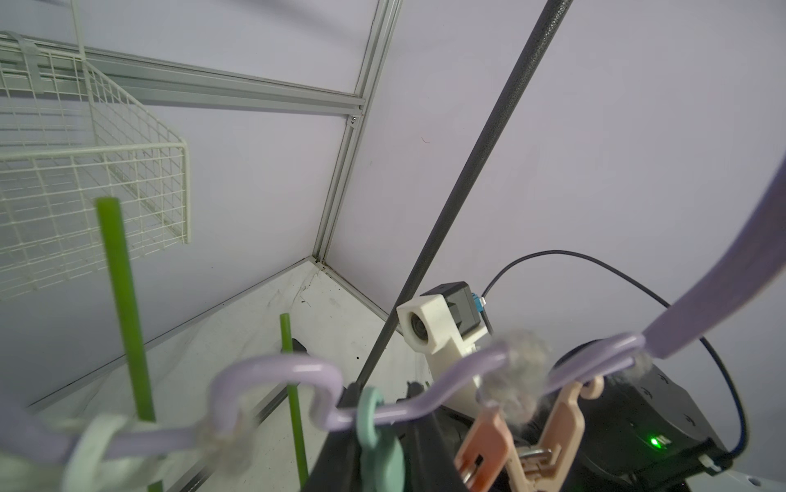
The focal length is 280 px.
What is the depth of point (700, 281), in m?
0.102
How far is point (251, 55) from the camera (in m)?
0.367
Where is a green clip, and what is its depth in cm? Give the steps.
Pixel: (383, 453)
Endpoints: (358, 442), (397, 437)
Span in pixels = √((397 - 358)² + (442 - 437)²) = 39 px
Actual span ≈ 1.1 cm
Depth = focal length × actual span / span in pixels = 280 × 1.1 / 39 = 7.9 cm
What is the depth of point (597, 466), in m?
0.170
